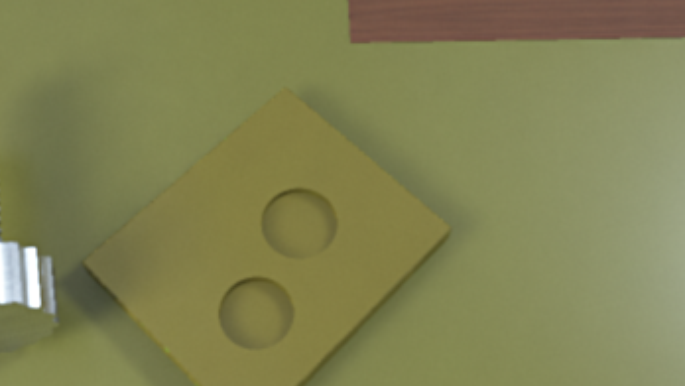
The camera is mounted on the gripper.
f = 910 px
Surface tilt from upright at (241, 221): 90°
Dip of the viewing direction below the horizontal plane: 65°
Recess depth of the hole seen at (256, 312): 0.4 cm
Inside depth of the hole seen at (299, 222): 0.3 cm
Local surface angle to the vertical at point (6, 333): 0°
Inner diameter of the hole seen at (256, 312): 2.2 cm
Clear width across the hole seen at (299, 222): 2.4 cm
